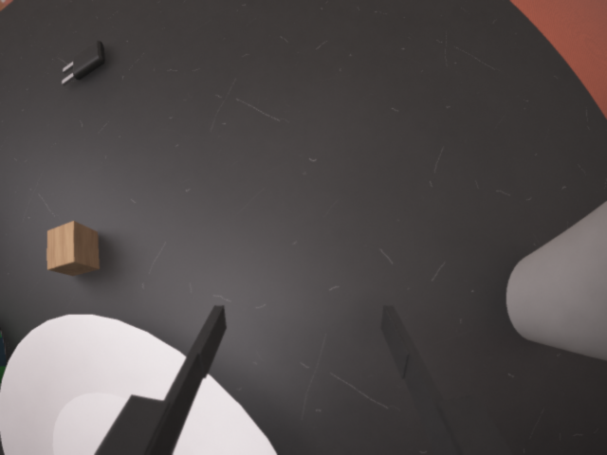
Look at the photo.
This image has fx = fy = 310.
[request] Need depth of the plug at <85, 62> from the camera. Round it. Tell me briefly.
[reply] 22 cm, roughly.
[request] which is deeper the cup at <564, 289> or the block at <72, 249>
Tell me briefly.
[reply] The block is more distant.
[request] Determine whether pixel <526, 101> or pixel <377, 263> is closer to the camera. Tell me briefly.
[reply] Pixel <377, 263>, it seems.
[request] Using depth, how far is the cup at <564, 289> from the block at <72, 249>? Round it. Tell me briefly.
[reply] Looks like 26 cm.
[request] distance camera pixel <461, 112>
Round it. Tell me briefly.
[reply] 20 cm.
